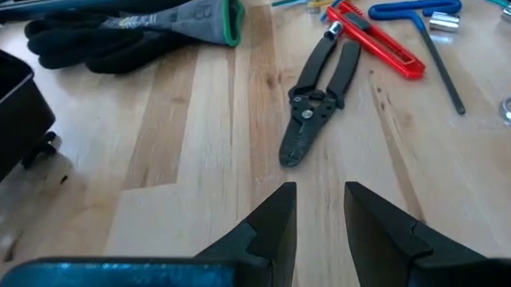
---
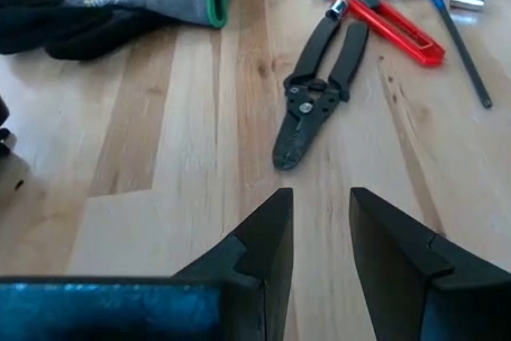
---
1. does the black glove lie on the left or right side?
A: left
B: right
A
